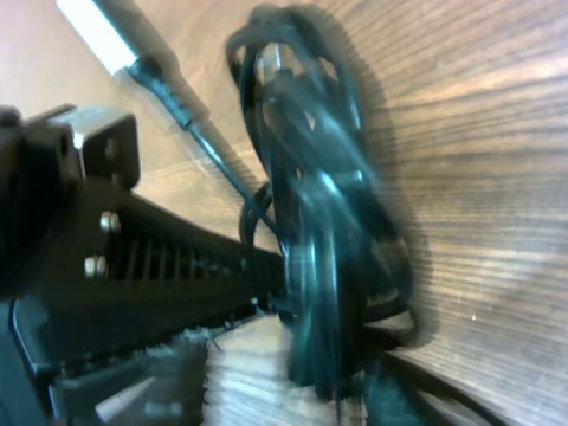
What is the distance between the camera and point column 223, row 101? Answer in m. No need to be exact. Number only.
0.42
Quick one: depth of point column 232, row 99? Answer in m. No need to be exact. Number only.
0.41
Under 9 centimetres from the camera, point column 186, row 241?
No.
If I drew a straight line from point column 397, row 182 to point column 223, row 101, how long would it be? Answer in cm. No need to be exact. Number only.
27
